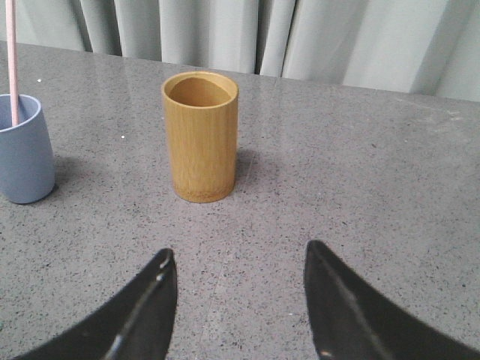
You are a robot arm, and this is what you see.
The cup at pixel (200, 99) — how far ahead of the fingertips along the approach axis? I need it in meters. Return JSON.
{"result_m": 0.336}
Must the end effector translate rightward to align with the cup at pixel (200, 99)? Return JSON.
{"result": false}
